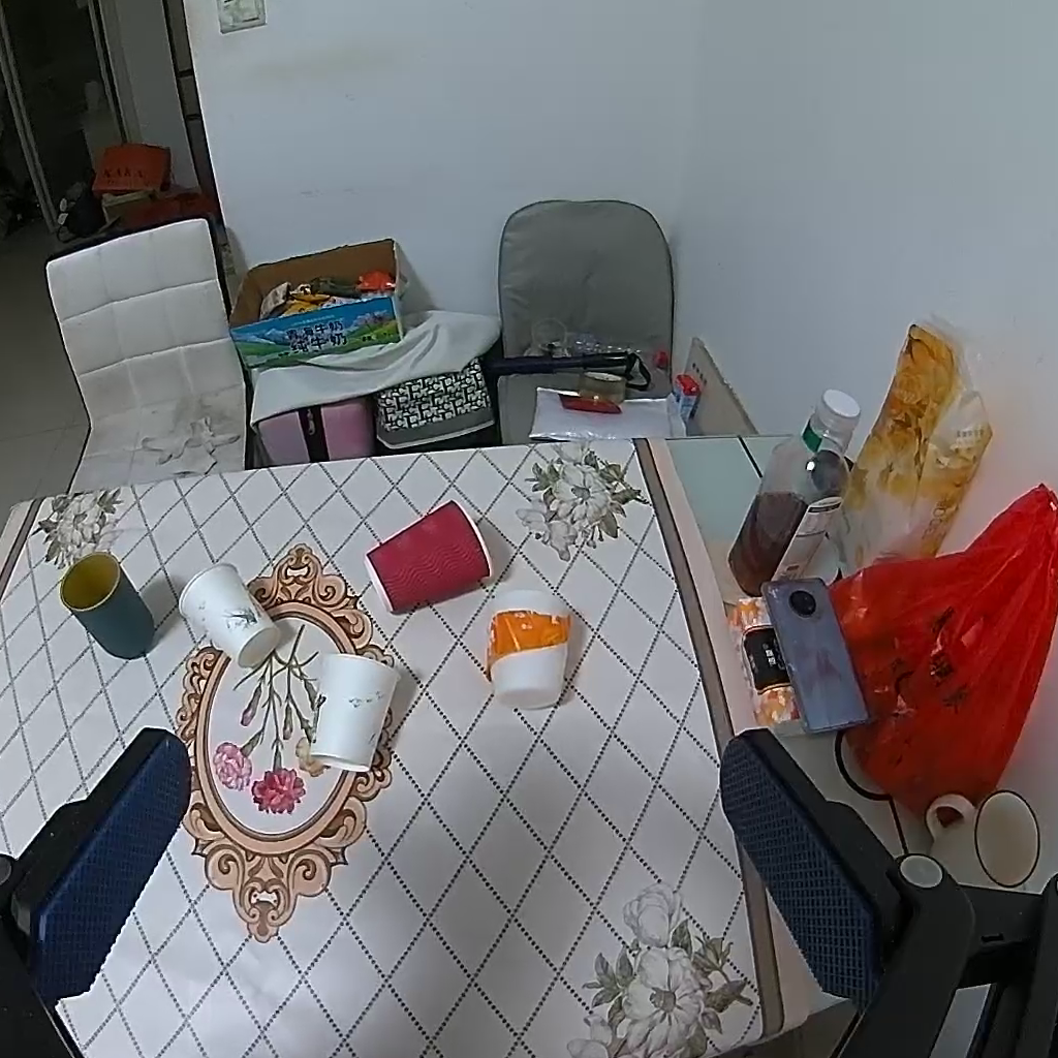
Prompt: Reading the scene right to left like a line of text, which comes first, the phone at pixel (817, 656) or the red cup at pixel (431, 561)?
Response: the phone

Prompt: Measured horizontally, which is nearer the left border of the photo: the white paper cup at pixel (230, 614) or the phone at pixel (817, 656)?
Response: the white paper cup

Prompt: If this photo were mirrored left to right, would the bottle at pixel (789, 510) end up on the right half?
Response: no

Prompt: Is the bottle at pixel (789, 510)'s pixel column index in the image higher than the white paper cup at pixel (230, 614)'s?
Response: yes

